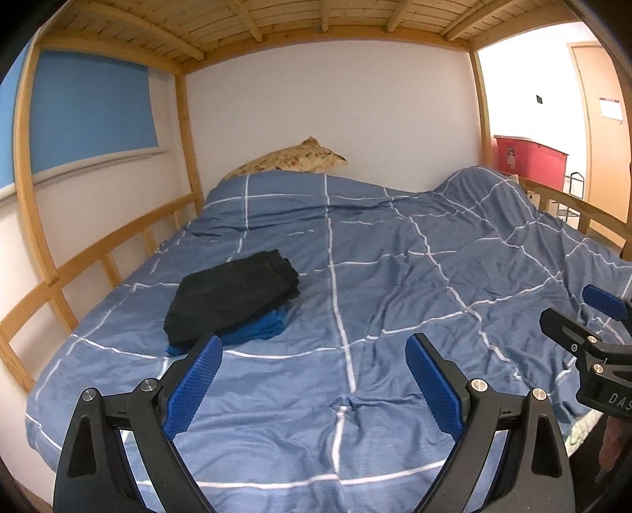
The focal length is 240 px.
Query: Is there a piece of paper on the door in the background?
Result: Yes, there is
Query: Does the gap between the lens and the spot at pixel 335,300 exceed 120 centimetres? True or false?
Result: False
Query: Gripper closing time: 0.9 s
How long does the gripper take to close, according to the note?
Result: 0.9 s
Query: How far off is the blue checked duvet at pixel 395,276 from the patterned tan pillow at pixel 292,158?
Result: Around 72.6 centimetres, point to point.
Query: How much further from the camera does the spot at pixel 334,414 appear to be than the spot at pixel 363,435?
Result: Around 4.3 centimetres deeper.
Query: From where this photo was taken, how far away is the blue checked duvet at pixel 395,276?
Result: Its depth is about 57.9 centimetres.
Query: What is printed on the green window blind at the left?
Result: The blind at the left is blue, not green, and no print is visible on it.
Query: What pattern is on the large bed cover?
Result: White grid lines on blue
